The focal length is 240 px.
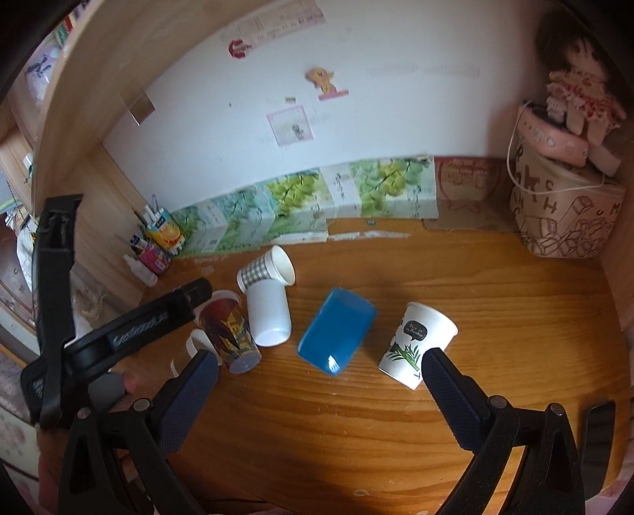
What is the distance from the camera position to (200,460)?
0.276 m

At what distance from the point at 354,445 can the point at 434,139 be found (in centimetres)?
46.7

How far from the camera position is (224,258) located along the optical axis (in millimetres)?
545

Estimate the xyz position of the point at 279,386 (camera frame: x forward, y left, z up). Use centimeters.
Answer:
(32.3, 6.0, -15.4)

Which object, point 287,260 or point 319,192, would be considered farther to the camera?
point 319,192

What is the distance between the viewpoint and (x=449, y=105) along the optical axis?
0.266 meters

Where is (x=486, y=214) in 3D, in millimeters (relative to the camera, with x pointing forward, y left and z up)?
(368, -308, 122)

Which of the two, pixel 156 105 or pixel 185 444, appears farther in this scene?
pixel 156 105

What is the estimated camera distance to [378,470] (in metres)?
0.217

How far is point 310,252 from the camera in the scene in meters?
0.457

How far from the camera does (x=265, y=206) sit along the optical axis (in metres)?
0.550

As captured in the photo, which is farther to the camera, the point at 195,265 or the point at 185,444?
the point at 195,265

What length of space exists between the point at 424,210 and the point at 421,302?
0.641 feet

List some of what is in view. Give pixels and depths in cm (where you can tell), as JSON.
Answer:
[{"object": "black phone", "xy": [598, 440]}, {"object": "blue plastic cup", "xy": [337, 335], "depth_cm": 28.6}, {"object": "checked paper cup", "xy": [264, 270], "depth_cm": 38.5}, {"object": "plain white cup", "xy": [268, 313], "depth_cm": 34.3}, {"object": "doll", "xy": [579, 96]}, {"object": "red printed cup", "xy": [228, 335], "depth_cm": 32.6}]

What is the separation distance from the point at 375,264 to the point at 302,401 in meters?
0.238

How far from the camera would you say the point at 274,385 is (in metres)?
0.326

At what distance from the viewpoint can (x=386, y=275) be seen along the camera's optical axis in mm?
374

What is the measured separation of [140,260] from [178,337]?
0.306 meters
